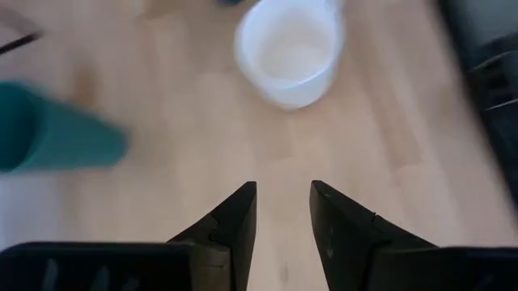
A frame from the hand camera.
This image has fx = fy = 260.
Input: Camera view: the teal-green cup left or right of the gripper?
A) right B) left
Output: B
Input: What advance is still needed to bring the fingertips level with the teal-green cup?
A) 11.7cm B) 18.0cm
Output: A
